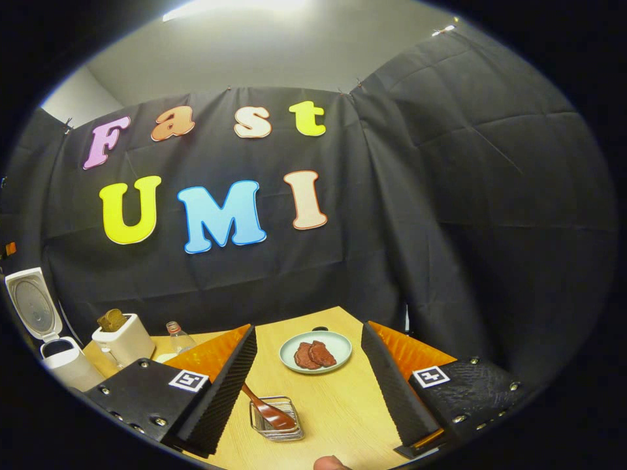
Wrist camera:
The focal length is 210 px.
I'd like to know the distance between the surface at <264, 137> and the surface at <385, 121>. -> It's about 607mm.
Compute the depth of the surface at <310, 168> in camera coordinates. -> Roughly 957mm from the viewpoint.
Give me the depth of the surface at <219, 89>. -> Looks like 821mm.
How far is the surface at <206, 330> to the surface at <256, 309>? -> Close to 259mm.
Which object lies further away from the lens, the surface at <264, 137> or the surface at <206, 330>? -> The surface at <264, 137> is the farther one.
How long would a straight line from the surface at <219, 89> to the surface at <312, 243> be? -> Roughly 1114mm in a straight line.
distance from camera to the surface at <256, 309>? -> 828mm.
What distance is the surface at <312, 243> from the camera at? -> Looks like 932mm.
